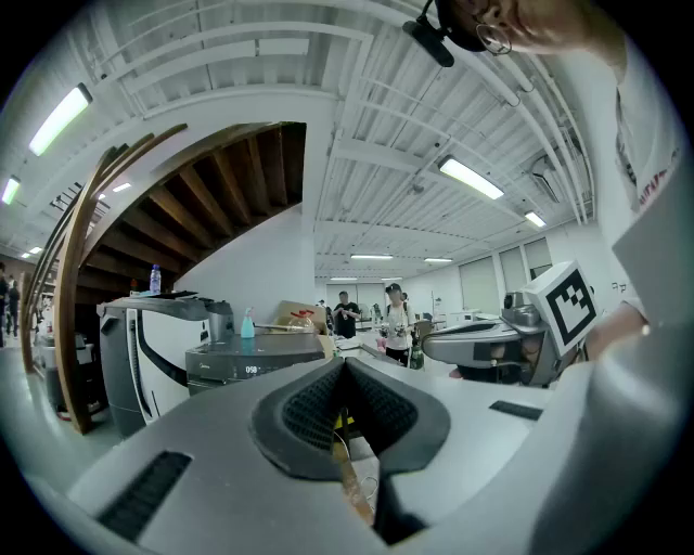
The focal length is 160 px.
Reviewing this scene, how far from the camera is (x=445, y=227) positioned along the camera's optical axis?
338.7 centimetres

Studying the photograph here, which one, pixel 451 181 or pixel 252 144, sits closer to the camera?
pixel 252 144

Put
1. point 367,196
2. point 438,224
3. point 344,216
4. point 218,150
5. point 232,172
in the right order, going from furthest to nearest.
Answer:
1. point 438,224
2. point 344,216
3. point 367,196
4. point 232,172
5. point 218,150

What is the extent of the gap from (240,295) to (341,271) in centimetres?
347.9

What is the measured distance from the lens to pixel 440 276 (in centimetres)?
488.3

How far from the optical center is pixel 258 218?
6.414 ft

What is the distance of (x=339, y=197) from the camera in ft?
7.793

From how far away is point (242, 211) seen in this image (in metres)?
1.599

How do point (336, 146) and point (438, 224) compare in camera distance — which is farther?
point (438, 224)

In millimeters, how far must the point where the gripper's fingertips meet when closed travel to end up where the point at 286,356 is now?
571

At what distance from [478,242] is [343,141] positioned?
15.377ft

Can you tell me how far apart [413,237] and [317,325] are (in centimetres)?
313.4

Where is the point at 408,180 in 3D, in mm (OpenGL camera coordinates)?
(871, 1353, -2007)

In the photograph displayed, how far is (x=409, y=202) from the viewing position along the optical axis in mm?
2523

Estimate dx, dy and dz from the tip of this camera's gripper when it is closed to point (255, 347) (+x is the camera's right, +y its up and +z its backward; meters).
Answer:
(-0.419, -0.266, -0.548)

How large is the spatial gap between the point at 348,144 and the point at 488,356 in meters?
1.857

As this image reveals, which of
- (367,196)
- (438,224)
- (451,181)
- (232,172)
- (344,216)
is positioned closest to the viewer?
(232,172)

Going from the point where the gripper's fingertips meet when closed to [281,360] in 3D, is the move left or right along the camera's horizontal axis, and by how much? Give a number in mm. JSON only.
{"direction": "left", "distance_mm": 251}

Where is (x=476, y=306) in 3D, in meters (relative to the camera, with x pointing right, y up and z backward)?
(3.947, -0.874, -4.141)

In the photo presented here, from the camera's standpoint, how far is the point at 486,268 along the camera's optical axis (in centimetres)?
411.3

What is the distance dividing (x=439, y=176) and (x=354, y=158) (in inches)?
41.10

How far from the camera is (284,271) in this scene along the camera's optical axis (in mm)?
2130

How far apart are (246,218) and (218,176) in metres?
0.728

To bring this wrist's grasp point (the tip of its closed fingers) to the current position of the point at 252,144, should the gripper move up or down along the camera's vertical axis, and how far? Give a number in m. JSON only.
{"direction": "up", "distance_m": 1.137}

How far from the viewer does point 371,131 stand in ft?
4.197

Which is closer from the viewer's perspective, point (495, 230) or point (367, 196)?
point (367, 196)

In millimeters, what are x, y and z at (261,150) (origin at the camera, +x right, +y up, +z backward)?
(-767, 1169, -1181)
